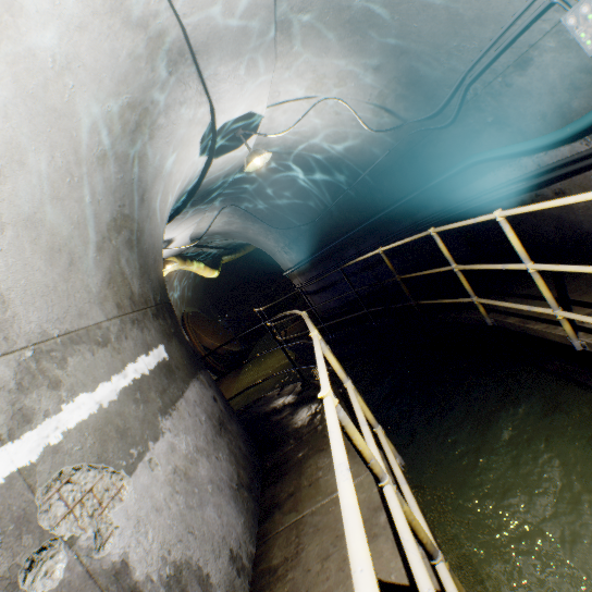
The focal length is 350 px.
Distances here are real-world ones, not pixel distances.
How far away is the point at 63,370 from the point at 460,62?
4562mm

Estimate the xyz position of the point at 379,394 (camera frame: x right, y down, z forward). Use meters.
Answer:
(1.49, 1.72, 6.22)

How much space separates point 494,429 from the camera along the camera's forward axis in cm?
391

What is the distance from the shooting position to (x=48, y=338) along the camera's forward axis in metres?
2.15

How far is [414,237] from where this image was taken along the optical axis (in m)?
4.29

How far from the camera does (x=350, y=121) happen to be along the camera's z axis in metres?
5.28

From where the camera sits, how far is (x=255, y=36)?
3.12 m

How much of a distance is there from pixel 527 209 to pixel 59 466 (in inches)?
127

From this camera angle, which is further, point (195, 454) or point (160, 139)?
point (160, 139)

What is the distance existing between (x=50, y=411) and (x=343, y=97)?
15.9 ft

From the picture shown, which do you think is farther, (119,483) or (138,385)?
(138,385)

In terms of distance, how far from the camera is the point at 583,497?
2752 mm

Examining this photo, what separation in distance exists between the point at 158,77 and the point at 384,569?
13.0ft

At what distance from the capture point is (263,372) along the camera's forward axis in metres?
12.8

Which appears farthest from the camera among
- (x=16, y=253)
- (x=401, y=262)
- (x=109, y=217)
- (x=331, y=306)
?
(x=331, y=306)

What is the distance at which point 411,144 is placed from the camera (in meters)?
5.12

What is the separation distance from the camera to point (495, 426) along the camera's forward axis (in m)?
3.94

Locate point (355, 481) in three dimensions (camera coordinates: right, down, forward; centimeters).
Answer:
(51, 155, 299)

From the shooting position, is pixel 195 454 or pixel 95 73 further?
pixel 195 454

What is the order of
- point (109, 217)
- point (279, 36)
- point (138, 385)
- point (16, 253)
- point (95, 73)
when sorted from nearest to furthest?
point (16, 253)
point (95, 73)
point (138, 385)
point (109, 217)
point (279, 36)

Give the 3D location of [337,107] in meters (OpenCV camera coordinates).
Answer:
(0.63, -2.81, 5.00)

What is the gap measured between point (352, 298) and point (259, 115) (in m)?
5.05

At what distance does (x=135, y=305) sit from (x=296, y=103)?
3613mm
